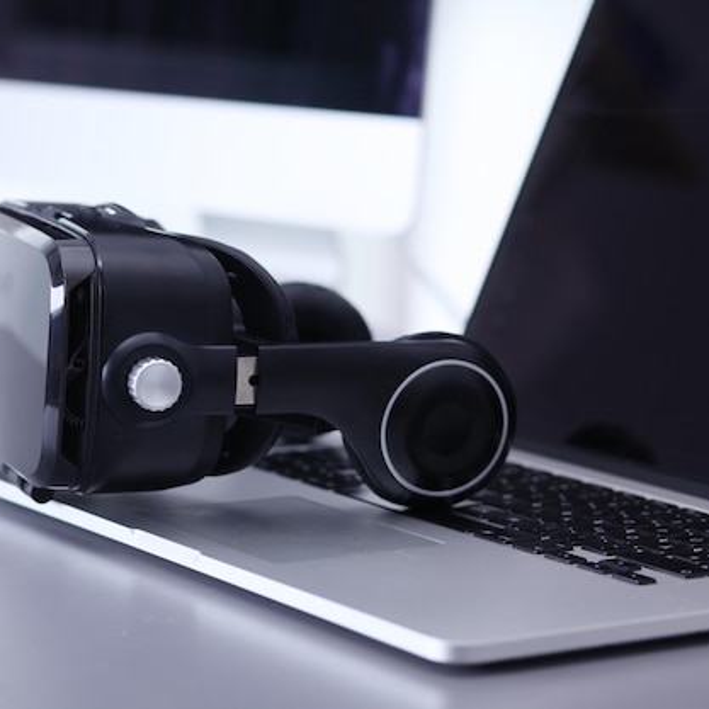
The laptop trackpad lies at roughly 89 cm from the camera.
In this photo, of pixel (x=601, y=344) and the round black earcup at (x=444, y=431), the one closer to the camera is the round black earcup at (x=444, y=431).
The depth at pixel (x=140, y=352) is 85 cm.
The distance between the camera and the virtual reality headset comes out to 86 cm.
